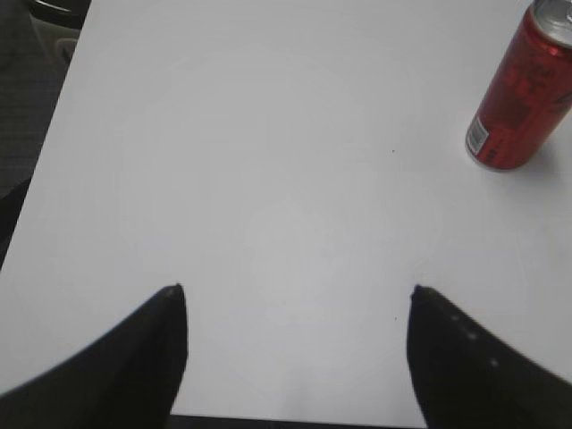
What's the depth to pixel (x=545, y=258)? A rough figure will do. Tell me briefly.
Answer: The camera is separated from pixel (x=545, y=258) by 331 mm.
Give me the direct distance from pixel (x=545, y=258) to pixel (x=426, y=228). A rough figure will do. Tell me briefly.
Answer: The 3D distance between pixel (x=545, y=258) and pixel (x=426, y=228) comes to 87 mm.
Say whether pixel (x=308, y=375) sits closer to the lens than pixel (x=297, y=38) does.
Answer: Yep
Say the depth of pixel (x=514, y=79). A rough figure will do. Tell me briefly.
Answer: The distance from the camera to pixel (x=514, y=79) is 291 mm.
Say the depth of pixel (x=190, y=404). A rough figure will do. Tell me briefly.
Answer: Looking through the camera, pixel (x=190, y=404) is about 301 mm away.
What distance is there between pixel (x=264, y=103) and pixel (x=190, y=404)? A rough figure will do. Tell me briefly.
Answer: The real-world distance between pixel (x=264, y=103) and pixel (x=190, y=404) is approximately 260 mm.
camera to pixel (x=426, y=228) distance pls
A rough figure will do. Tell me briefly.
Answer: Pixel (x=426, y=228) sits 348 mm from the camera.
